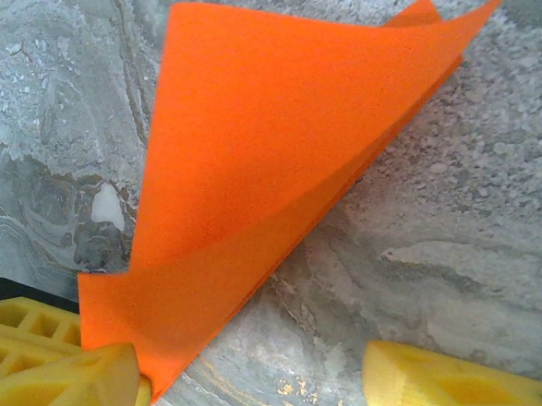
How far above or below the gripper's pointing line does the paper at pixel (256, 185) sit in the in-hand camera?
A) 36 millimetres down B) 36 millimetres up
B) 36 millimetres up
How far does the hand have to reach forward to get level with the paper?
A) 31 millimetres B) 11 millimetres C) 19 millimetres D) 7 millimetres
A) 31 millimetres
